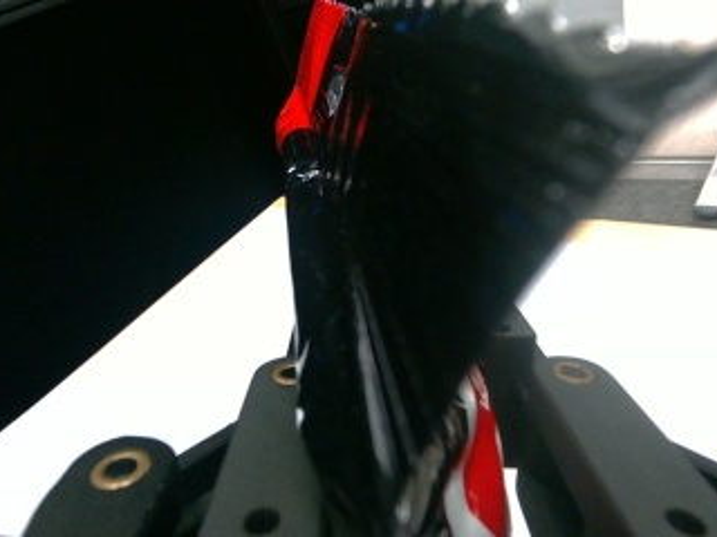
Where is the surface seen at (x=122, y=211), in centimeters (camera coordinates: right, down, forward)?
(-56.2, -13.6, 115.6)

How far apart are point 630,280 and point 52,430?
545 millimetres

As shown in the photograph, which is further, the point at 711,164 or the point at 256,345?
the point at 711,164

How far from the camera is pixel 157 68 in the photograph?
1152 millimetres

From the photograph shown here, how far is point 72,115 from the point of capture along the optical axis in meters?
1.041

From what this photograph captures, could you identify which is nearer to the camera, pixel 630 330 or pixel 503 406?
pixel 503 406

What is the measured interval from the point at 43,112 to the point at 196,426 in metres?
0.901

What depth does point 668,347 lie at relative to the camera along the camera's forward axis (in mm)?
330

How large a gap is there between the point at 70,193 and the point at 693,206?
1600 millimetres

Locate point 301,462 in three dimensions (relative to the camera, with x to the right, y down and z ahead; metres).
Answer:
(-0.007, 0.024, 0.059)

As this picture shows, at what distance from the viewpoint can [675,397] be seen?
0.994ft

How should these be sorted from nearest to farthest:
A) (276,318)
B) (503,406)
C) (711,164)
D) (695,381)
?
(503,406), (695,381), (276,318), (711,164)

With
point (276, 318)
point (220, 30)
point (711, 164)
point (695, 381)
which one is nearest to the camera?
point (695, 381)

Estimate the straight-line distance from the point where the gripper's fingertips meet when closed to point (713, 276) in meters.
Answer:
0.361

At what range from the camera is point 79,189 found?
1.079 metres

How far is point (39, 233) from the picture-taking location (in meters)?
1.035

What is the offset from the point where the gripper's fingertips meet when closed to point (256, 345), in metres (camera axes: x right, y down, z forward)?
(-0.109, 0.069, 0.364)

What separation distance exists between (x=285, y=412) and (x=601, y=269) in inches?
15.68

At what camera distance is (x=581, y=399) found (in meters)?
0.068

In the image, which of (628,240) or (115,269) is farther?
(115,269)

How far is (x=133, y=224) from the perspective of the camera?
3.868ft

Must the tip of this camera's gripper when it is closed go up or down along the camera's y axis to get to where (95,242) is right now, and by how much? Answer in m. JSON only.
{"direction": "up", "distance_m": 0.066}

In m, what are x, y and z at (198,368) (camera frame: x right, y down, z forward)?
(-0.158, 0.098, 0.479)

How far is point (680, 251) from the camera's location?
395mm

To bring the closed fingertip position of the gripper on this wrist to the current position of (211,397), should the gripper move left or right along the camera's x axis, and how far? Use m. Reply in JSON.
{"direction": "left", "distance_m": 0.142}

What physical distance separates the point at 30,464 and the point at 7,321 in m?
0.724

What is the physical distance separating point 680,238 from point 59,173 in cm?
112.9
